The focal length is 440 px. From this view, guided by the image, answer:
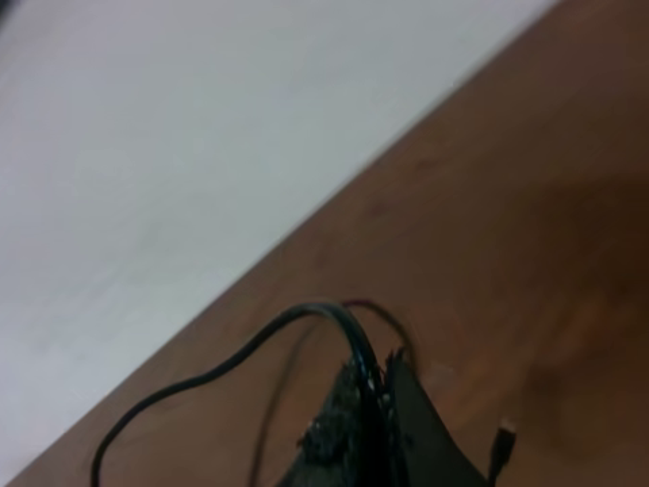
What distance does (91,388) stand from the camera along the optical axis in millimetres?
772

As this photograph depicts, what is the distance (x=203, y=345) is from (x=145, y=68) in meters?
0.379

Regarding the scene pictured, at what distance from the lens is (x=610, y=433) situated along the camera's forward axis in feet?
0.887

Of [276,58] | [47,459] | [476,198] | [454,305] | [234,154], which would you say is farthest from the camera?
[47,459]

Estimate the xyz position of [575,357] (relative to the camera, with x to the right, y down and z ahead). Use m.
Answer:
(0.183, 0.084, 0.305)

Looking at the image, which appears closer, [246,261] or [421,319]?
[421,319]

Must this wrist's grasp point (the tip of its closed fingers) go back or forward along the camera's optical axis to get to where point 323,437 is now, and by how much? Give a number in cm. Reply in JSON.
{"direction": "back", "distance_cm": 2.7}

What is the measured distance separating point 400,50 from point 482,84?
0.103 metres

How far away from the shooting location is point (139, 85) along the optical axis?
46.8 centimetres

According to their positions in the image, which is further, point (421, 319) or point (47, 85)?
point (47, 85)

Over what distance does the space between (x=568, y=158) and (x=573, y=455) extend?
247 mm

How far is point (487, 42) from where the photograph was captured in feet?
1.647

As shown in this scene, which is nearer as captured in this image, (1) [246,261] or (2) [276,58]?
(2) [276,58]

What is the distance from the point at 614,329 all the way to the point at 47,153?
1.853 ft

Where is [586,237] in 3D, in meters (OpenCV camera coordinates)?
(0.212, -0.005, 0.337)

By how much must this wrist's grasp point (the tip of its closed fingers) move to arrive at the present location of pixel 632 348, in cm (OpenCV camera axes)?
(20.3, 3.8, 18.8)

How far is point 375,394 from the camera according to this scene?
0.082 meters

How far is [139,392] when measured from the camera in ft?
2.340

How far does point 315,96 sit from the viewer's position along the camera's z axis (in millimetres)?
507

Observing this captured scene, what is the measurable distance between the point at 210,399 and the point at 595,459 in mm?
454

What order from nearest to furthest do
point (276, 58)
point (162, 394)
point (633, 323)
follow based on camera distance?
1. point (633, 323)
2. point (276, 58)
3. point (162, 394)

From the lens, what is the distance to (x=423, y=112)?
54.6 cm

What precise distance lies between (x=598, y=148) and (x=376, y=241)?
0.795 ft

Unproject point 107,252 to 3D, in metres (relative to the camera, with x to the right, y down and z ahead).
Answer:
(-0.279, 0.011, 0.592)

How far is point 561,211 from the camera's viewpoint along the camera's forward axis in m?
0.362

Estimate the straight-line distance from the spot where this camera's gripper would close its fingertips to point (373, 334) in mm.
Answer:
357

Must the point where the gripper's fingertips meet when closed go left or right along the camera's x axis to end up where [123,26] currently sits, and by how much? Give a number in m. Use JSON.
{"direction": "left", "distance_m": 0.198}
